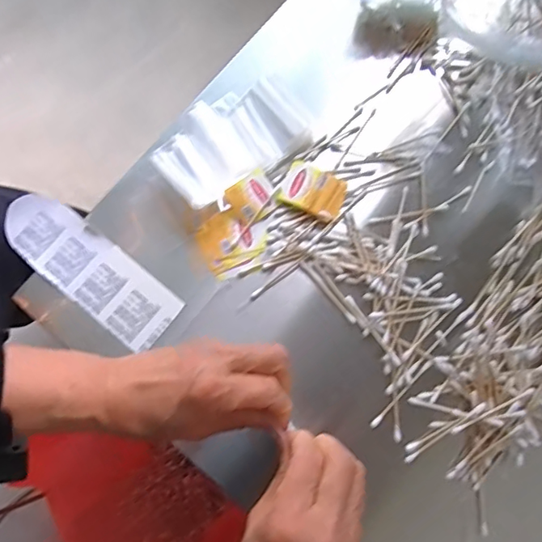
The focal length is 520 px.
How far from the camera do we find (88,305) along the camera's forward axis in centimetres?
46.1

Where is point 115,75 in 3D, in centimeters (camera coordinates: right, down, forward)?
(-31.6, -39.6, 104.6)

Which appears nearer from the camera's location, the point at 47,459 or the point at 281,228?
the point at 281,228

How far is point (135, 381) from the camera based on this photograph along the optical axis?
32.7 centimetres

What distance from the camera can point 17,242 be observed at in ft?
1.567

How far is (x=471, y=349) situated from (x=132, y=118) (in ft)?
2.801

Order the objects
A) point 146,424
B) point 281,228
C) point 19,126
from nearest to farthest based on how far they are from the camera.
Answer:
point 146,424 < point 281,228 < point 19,126

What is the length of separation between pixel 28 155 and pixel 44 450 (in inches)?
23.36

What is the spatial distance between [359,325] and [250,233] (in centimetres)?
12.7

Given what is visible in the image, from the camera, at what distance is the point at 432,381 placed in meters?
0.427

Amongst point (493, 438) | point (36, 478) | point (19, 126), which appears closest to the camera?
point (493, 438)

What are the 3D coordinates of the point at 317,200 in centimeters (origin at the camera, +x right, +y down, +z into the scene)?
(4.2, -6.3, 46.1)

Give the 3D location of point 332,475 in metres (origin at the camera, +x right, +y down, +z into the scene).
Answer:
(0.037, 0.122, 0.309)

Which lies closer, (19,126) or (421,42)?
(421,42)

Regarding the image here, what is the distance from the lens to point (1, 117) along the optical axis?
1.031 m

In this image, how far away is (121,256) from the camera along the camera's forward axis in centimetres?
47.2

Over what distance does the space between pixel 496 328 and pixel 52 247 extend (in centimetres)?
39.8

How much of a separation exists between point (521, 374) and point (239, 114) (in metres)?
0.337

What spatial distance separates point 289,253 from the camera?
0.462 metres

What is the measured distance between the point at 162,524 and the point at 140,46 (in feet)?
2.900

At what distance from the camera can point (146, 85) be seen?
3.429ft

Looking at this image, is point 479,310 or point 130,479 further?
point 130,479

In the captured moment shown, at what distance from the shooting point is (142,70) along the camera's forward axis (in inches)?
41.21
